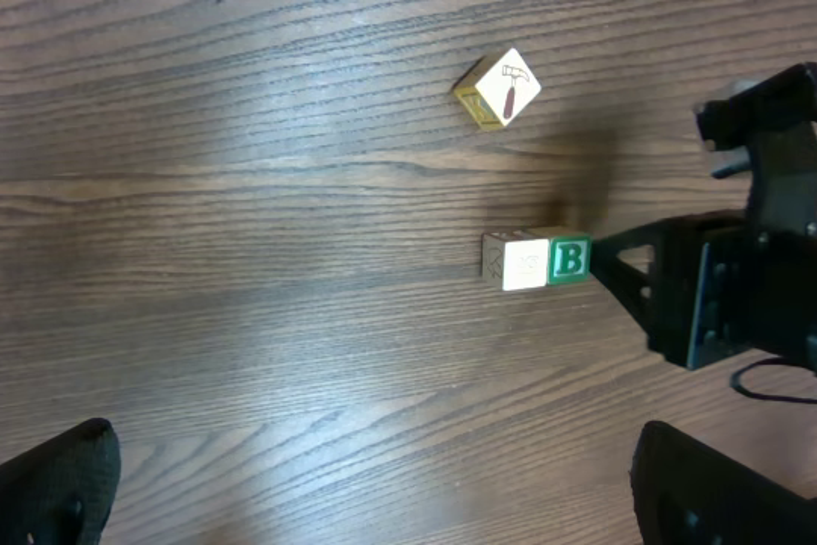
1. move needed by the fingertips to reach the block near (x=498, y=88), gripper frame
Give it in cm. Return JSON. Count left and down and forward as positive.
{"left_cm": -7.1, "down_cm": -4.5, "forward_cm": 21.2}
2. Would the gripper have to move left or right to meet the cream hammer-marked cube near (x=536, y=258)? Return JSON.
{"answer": "right"}
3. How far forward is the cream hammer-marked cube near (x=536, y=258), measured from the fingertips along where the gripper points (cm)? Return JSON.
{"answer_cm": 20.3}
